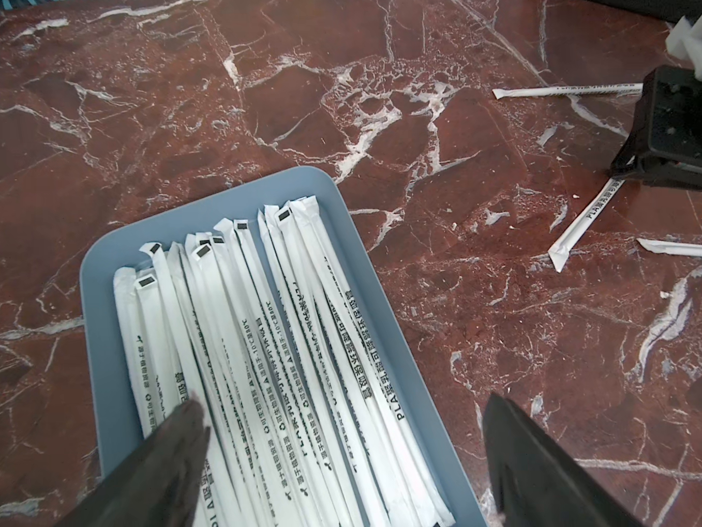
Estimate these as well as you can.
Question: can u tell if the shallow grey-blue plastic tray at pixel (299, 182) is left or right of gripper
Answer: Left, I think.

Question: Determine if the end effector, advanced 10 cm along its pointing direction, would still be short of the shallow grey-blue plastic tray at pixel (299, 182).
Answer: yes

